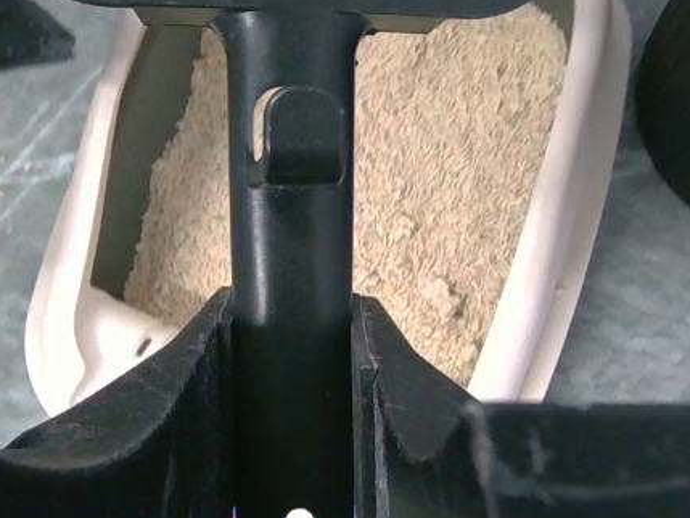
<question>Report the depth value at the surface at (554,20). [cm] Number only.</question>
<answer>41.6</answer>
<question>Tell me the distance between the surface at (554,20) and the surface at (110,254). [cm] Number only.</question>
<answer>30.0</answer>
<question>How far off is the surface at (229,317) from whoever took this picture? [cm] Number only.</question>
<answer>12.9</answer>
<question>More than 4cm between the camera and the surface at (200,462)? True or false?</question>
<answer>True.</answer>
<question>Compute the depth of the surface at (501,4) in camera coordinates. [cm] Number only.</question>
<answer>12.0</answer>
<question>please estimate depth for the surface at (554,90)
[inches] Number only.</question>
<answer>16.5</answer>
